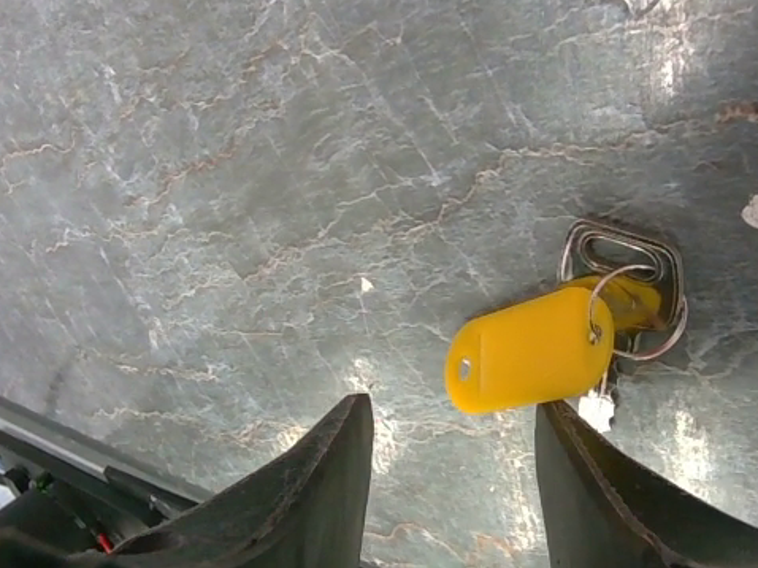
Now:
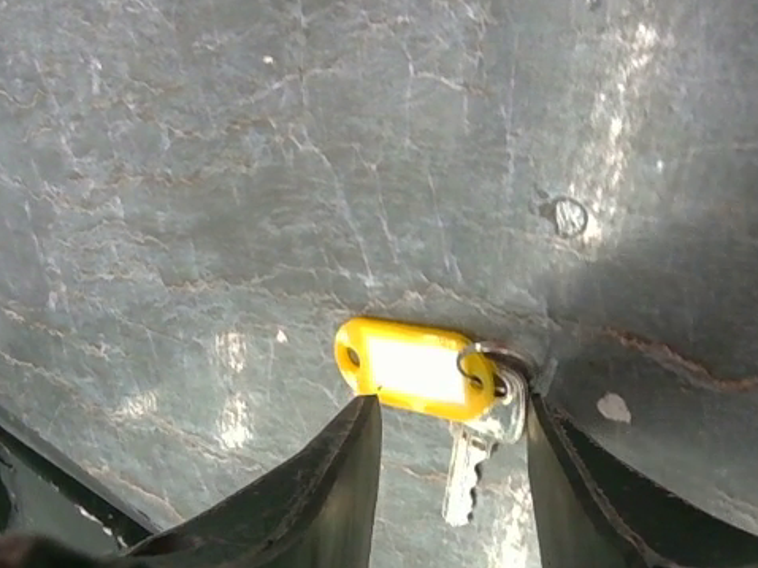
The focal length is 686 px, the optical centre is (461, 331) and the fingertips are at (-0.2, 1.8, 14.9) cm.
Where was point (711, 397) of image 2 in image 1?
out of view
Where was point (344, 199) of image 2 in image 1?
[380, 94]
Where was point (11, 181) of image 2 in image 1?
[82, 233]
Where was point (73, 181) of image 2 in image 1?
[130, 207]
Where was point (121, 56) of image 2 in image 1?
[126, 50]
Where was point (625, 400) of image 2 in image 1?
out of view
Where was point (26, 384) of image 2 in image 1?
[159, 434]
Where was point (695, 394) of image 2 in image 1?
out of view
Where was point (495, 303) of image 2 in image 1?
[580, 141]
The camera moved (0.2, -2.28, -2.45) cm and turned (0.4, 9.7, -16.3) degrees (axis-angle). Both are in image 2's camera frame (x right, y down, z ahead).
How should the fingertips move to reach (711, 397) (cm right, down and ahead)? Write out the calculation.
Match in image 1: out of view, so can't triangulate
Depth by eye: about 13.1 cm
Right of the camera = (x - centre x) * depth / focal length = (711 - 461) * 13.1 / 686 = 4.8 cm
Down from the camera = (y - centre y) * depth / focal length = (397 - 331) * 13.1 / 686 = 1.3 cm
From the fingertips = (right, down, depth) - fingertips = (4.8, 1.3, 13.1) - (-0.2, 1.8, 14.9) = (5.0, -0.5, -1.8) cm
Between the fingers? maybe
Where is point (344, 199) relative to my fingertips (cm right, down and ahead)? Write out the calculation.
Match in image 1: (380, 94)
Lens distortion: small
Corrected for the turn = (380, 94) rotated by (-0.4, -9.7, 16.3) degrees = (333, 63)
Disparity in y = 63 - 199 = -136 px
Pixels from centre = 63 - 331 = -268 px
Depth = (focal length * move down - pixels from centre * move ahead) / disparity = (686 * (-2.28) - (-268) * (-2.45)) / (-136) = (-1564.08 - 656.6) / (-136) = -2220.68 / (-136) = 16.3 cm
Right of the camera = (x - centre x) * depth / focal length = (344 - 461) * 16.3 / 686 = -2.8 cm
Down from the camera = (y - centre y) * depth / focal length = (199 - 331) * 16.3 / 686 = -3.1 cm
From the fingertips = (right, down, depth) - fingertips = (-2.8, -3.1, 16.3) - (-0.2, 1.8, 14.9) = (-2.6, -4.9, 1.4) cm
Between the fingers? no
